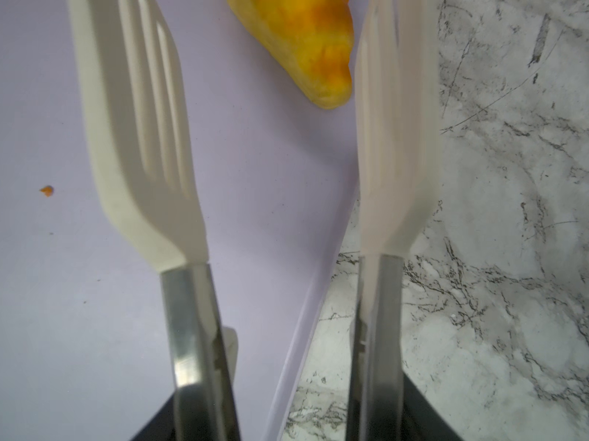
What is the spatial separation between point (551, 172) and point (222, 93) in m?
0.292

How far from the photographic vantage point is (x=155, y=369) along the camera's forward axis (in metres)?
0.165

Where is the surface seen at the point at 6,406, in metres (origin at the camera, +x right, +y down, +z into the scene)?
(-0.168, 0.102, 0.151)

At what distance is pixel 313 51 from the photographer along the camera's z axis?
0.138 metres

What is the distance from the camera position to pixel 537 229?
224mm

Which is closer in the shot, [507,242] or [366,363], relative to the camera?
[366,363]

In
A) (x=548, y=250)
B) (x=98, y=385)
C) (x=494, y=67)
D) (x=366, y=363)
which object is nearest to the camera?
(x=366, y=363)

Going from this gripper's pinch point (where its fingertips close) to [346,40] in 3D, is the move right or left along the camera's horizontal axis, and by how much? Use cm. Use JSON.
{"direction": "right", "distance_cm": 3.0}

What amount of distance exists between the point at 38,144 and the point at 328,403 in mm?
248

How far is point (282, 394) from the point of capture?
0.181 metres

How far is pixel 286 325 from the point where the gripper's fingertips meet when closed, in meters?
0.085

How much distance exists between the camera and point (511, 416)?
0.238 meters

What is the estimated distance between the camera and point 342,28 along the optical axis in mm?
137

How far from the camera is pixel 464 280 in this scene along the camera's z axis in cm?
21.2

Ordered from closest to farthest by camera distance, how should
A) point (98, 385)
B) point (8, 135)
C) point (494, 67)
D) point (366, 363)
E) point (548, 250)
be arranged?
point (366, 363), point (8, 135), point (98, 385), point (494, 67), point (548, 250)

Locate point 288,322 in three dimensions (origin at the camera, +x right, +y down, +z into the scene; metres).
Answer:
(-0.004, 0.067, 0.178)

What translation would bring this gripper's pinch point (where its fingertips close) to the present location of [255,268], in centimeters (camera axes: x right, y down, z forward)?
(-2.7, -1.7, 7.4)

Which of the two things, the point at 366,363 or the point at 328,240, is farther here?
the point at 328,240

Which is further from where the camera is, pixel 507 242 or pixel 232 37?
pixel 507 242

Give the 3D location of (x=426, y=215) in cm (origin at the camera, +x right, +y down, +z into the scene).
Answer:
(3.2, -0.1, 5.9)

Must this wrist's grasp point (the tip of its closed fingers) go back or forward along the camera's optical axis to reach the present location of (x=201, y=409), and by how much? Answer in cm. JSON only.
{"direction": "back", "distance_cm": 4.2}

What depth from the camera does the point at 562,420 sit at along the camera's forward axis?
0.828ft

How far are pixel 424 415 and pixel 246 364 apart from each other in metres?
0.140

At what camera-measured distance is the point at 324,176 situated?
0.174m

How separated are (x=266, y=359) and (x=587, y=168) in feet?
1.098

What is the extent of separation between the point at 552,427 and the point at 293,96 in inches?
15.18

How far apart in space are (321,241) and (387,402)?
11.9cm
